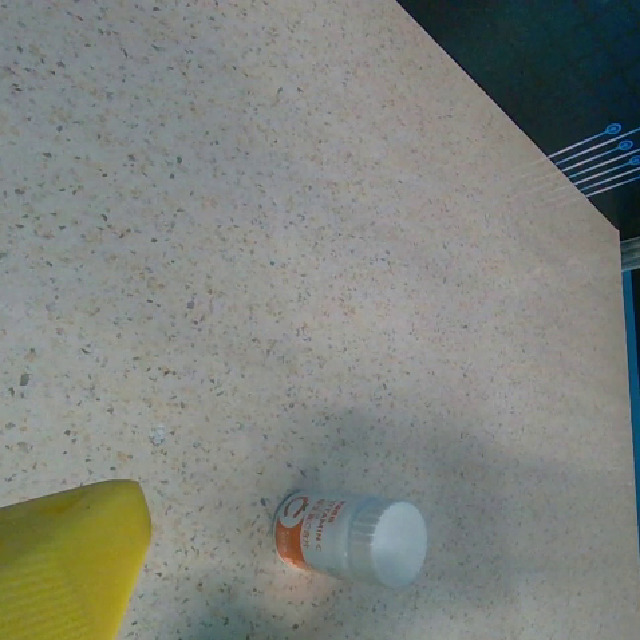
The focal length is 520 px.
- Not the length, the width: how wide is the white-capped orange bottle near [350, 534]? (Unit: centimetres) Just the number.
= 3.6
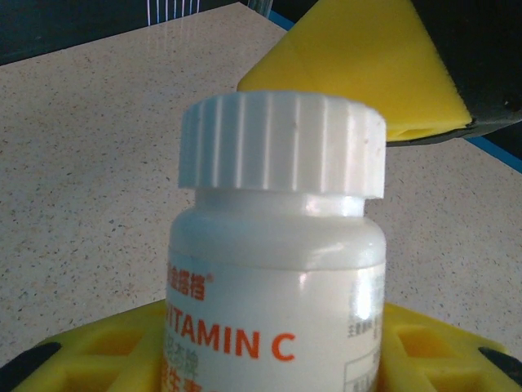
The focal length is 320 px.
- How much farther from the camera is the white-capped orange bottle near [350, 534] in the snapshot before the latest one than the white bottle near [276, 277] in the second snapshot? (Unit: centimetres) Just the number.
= 21.0
